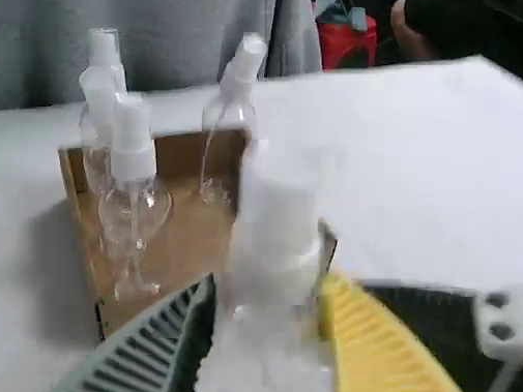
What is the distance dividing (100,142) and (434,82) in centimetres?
46.6

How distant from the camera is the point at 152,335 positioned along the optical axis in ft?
0.33

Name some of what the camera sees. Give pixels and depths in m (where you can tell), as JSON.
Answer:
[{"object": "red container", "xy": [347, 39]}, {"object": "grey curtain", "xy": [25, 14], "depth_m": 0.426}]

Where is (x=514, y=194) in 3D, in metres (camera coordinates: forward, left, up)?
(0.436, -0.232, 0.002)

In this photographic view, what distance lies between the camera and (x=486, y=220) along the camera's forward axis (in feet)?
1.33

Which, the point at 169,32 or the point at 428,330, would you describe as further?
the point at 169,32

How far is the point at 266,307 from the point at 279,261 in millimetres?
16

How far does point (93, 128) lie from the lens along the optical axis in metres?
0.27

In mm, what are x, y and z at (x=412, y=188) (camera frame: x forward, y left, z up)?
(428, -136, 7)

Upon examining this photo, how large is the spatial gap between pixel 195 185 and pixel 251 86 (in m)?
0.11

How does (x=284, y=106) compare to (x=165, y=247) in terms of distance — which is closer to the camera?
(x=165, y=247)

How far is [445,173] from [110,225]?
0.32m

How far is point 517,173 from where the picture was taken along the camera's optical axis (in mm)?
461

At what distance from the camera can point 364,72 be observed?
598 millimetres

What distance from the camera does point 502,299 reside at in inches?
5.00

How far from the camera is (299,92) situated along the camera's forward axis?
0.54m

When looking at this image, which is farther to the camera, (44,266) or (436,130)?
(436,130)

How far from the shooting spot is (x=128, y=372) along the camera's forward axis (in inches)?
3.50
